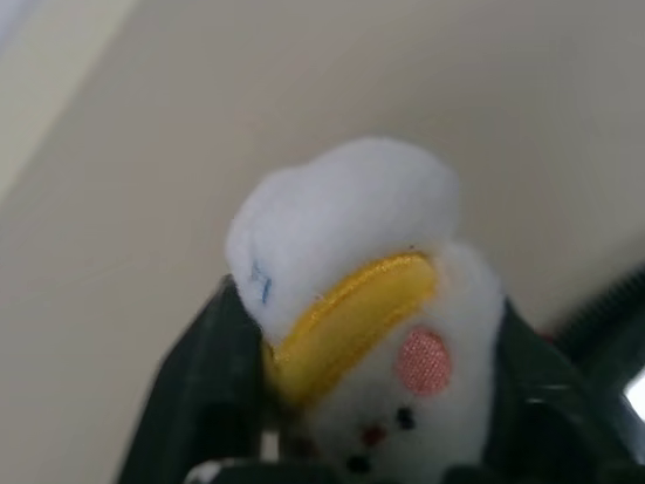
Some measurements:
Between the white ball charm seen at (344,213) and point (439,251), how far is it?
Roughly 0.7 in.
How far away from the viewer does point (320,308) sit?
2.5 in from the camera.
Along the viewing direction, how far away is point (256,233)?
It's roughly 2.9 in from the lens.
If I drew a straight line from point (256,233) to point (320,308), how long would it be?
Roughly 0.7 in.
